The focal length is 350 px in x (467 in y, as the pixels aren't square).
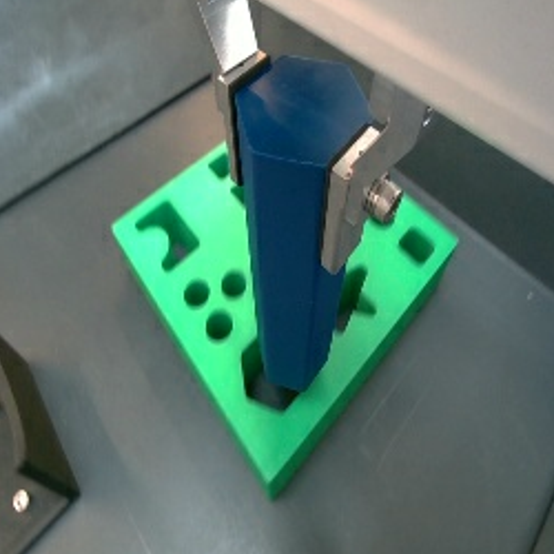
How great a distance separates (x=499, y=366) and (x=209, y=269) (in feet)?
0.881

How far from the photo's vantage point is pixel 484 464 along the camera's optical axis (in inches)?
10.81

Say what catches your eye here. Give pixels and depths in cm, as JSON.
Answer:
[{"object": "bar", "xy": [289, 240], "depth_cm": 14.0}, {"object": "board", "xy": [156, 236], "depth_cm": 31.9}]

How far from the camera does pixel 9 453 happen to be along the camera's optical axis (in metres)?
0.277

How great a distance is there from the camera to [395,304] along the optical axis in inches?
11.19

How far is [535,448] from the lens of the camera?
11.02 inches

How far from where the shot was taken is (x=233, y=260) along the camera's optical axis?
305mm

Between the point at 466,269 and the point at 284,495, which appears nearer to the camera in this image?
the point at 284,495

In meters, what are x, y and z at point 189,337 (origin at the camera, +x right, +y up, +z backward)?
(-0.069, -0.036, -0.271)

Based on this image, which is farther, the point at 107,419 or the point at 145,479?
the point at 107,419

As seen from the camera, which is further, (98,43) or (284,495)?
(98,43)

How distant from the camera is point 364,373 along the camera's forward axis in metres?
0.283

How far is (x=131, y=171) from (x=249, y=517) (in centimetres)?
33.7

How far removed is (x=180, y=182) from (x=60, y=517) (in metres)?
0.239

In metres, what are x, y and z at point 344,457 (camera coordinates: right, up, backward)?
(0.054, -0.109, -0.278)

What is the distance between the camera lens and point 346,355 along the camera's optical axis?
26.4 cm

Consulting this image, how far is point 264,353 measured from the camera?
0.678 ft

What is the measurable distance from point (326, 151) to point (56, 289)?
0.344m
